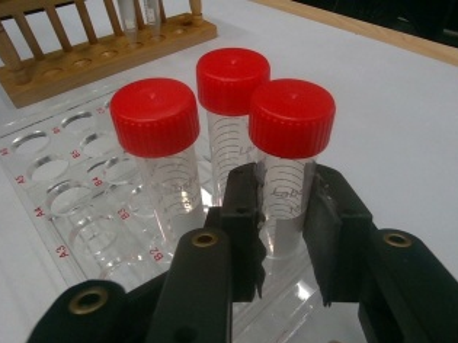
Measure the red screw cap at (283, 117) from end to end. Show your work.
Real size ≈ 1.6 cm
Edges: (251, 113), (331, 124)
Size in the image = √((331 - 251)² + (124 - 113)²) = 81 px
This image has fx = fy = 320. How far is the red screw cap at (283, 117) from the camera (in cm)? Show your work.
Depth = focal length · real size / size in the image = 320 · 1.6 / 81 = 6.3 cm
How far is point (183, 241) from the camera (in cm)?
6.8
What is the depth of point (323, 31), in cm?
41.5
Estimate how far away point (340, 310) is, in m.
0.165
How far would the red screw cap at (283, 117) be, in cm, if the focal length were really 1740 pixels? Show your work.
Depth = focal length · real size / size in the image = 1740 · 1.6 / 81 = 34.4 cm
